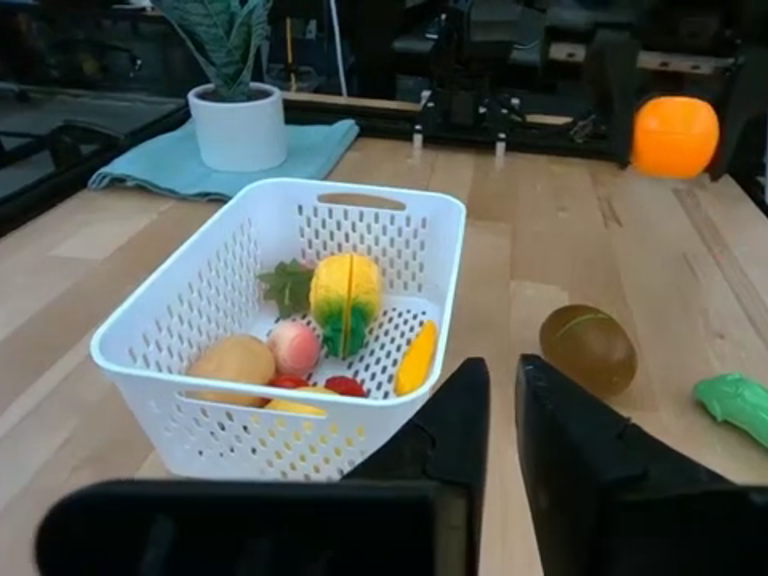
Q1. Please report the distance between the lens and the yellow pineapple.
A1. 33.6 cm

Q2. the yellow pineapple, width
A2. 4.4 cm

